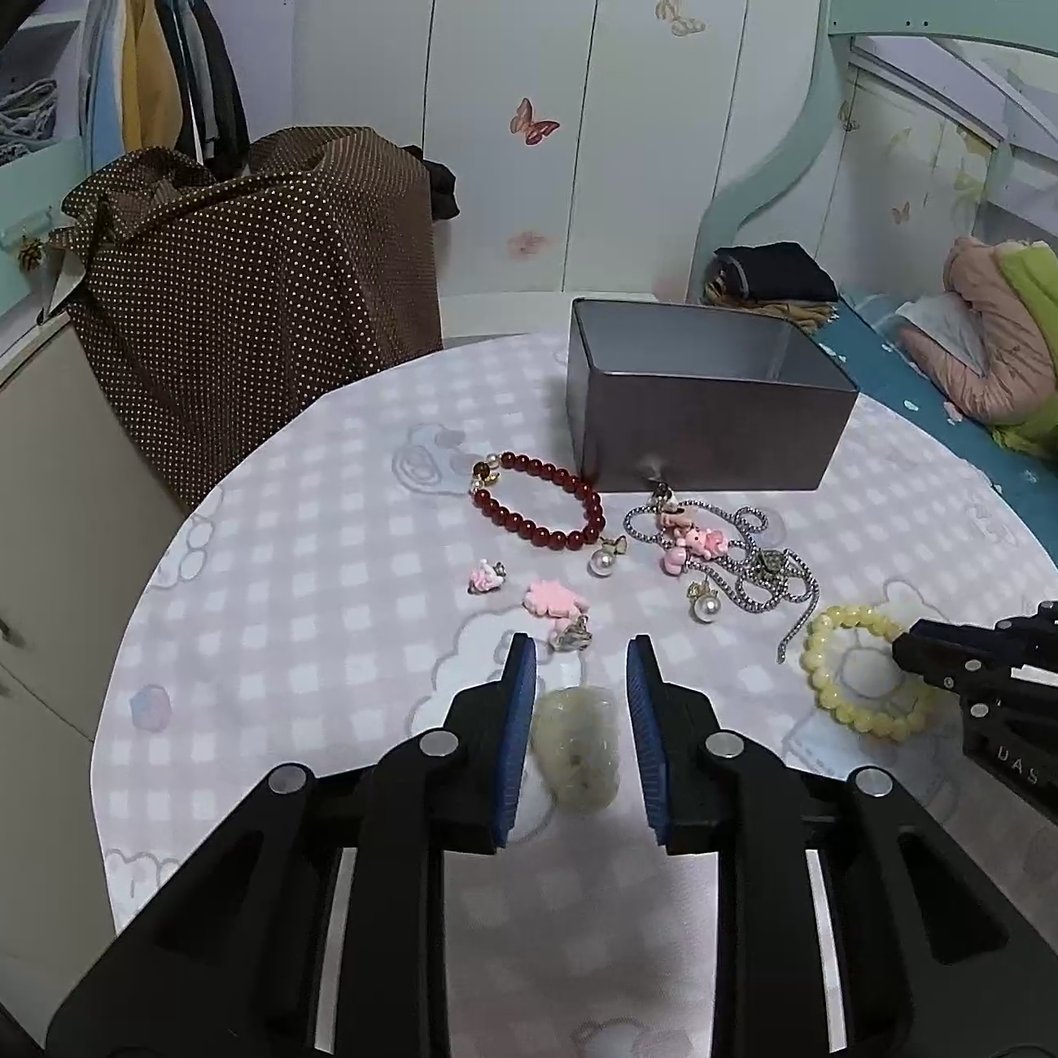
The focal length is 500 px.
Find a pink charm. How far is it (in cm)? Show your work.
Pixel: (545, 601)
Endpoints: (525, 594), (588, 606)
Size in the image = √((588 − 525)² + (606 − 594)²) = 64 px
Real size ≈ 2.6 cm
Distance from the camera = focal length × real size / size in the image = 500 × 2.6 / 64 = 20.3 cm
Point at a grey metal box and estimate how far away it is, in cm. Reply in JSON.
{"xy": [703, 398], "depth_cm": 21.6}
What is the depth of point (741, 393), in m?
0.216
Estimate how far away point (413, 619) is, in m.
0.190
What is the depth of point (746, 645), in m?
0.193
